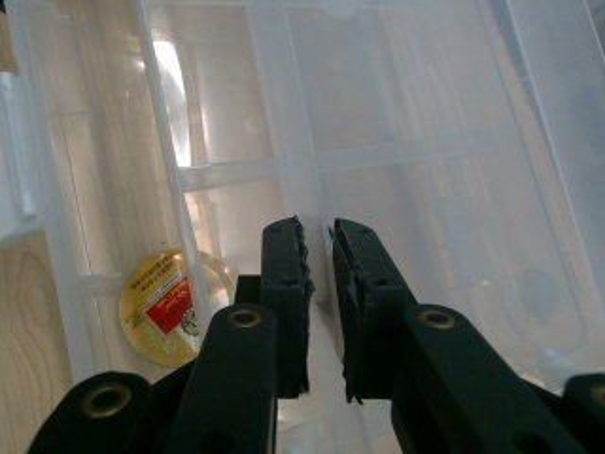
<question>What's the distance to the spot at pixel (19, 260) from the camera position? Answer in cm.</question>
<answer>23.1 cm.</answer>
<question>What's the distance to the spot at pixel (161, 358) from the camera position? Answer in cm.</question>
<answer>22.5 cm.</answer>
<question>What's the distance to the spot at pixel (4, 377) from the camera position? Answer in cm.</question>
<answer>21.6 cm.</answer>
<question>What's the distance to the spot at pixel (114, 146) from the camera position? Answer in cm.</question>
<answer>26.5 cm.</answer>
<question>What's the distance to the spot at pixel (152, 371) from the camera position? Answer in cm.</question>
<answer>23.4 cm.</answer>
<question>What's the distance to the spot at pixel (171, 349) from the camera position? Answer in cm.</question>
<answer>22.7 cm.</answer>
